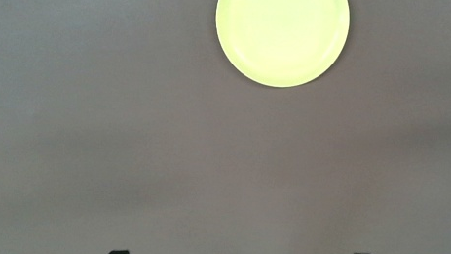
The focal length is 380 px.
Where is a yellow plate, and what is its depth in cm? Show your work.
Position in the image: (282, 18)
Edges: (215, 18), (350, 18)
Size in the image = 350 − 215 = 135 px
True size ≈ 18.7 cm
Depth = focal length × true size / size in the image = 380 × 18.7 / 135 = 52.6 cm
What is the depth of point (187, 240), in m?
0.662
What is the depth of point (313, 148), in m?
0.597
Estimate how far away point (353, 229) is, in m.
0.641
